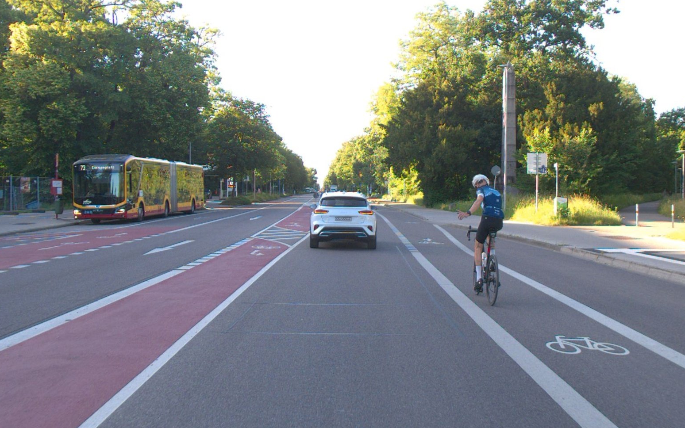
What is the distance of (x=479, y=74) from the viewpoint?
65184 mm

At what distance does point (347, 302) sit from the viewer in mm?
10052

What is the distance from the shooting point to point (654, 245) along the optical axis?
20.4 metres

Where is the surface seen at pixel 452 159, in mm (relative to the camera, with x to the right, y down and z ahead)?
(9230, -4398, 60047)

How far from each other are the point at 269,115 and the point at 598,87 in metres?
35.4

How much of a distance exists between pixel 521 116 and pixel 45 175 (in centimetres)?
3771

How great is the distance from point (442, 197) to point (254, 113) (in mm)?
25249

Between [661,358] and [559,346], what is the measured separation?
950mm

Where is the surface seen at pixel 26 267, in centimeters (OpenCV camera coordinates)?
(-652, 105, 1491)

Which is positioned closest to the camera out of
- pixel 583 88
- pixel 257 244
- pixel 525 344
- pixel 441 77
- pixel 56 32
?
pixel 525 344

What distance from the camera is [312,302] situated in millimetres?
9932

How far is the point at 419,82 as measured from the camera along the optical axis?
63.8m

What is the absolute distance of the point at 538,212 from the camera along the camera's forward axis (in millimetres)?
34840

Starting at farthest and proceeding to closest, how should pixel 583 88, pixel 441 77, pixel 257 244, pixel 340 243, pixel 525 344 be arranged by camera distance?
pixel 441 77 > pixel 583 88 > pixel 257 244 > pixel 340 243 > pixel 525 344

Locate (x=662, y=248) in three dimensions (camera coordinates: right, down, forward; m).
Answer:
(8.75, 0.89, 19.44)

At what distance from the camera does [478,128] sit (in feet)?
207

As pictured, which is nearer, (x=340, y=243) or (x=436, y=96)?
(x=340, y=243)

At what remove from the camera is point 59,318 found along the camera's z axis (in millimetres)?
8443

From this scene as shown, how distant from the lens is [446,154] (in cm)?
5902

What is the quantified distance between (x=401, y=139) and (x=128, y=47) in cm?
2360

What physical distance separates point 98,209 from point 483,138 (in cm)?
3697

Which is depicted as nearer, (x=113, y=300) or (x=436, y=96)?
(x=113, y=300)
